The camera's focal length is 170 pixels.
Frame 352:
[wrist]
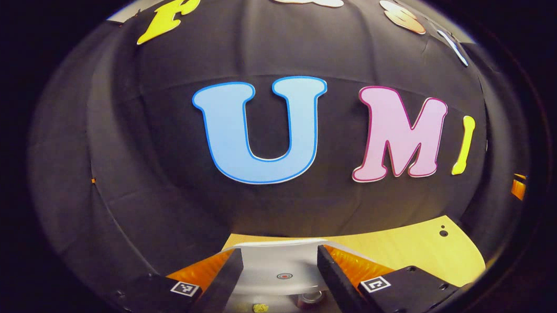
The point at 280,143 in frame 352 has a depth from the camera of 419 mm.
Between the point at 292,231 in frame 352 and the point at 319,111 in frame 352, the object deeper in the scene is the point at 292,231 in frame 352.
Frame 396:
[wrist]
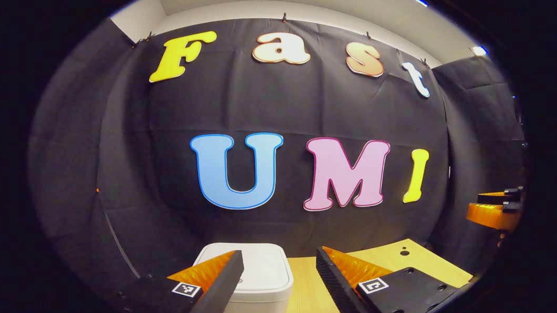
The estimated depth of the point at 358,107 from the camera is 595 mm.
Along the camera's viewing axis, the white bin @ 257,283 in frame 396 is 232 mm out.
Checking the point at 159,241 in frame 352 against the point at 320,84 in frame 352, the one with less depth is the point at 320,84 in frame 352.
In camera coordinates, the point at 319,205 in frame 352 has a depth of 502 mm.
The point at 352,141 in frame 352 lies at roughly 415 mm from the camera.
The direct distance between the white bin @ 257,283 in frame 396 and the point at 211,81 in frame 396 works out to 715 mm.
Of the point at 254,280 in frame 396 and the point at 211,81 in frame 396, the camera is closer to the point at 254,280 in frame 396.
